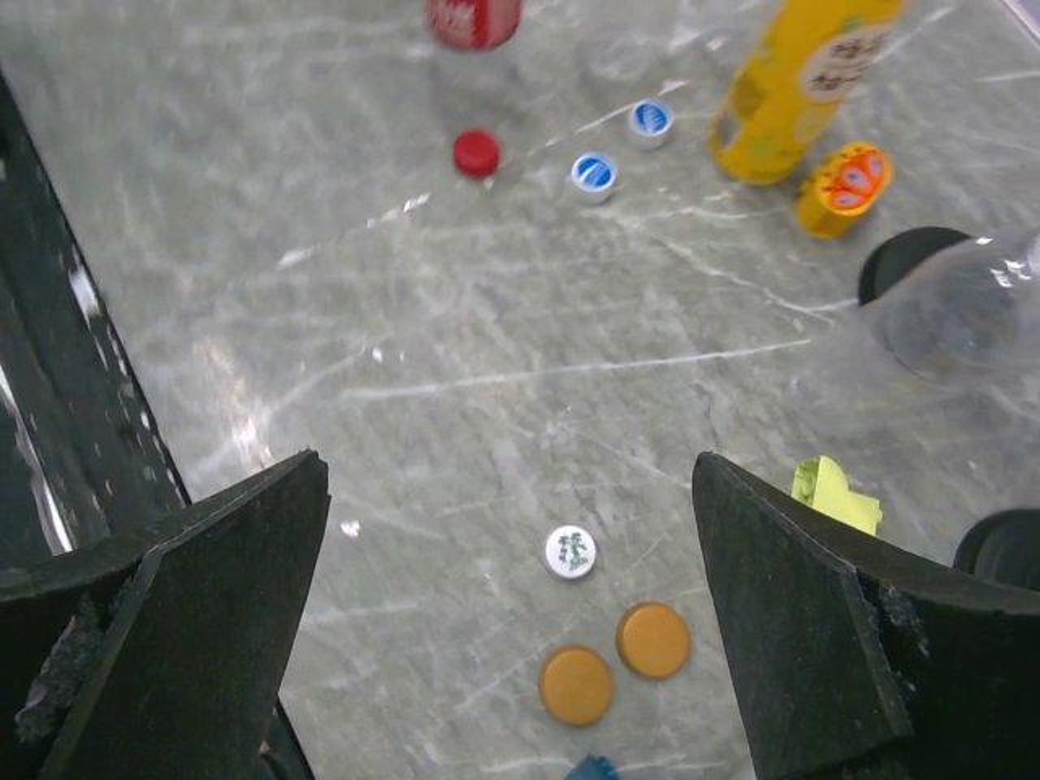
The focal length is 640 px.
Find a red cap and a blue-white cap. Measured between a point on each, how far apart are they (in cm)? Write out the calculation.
Red cap: pixel (475, 153), depth ~ 42.9 cm
Blue-white cap: pixel (652, 117), depth ~ 44.5 cm
Difference in the image plane ~ 12.6 cm
Depth difference = 44.5 - 42.9 = 1.6 cm
Total distance = sqrt(difference in the image plane**2 + depth difference**2) = sqrt(12.6**2 + 1.6**2) = 12.7 cm
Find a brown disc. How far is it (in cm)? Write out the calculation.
Pixel: (576, 683)
Edges: (540, 685), (611, 685)
Apparent size = 611 - 540 = 71 px
Actual size ~ 3.9 cm
Depth = focal length * actual size / apparent size = 640 * 3.9 / 71 = 35.2 cm
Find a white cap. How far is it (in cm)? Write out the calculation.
Pixel: (569, 545)
Edges: (570, 525), (570, 579)
Apparent size = 579 - 525 = 54 px
Actual size ~ 3.0 cm
Depth = focal length * actual size / apparent size = 640 * 3.0 / 54 = 35.6 cm
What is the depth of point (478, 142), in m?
0.43
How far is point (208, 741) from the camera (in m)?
0.10
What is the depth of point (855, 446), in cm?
40.4
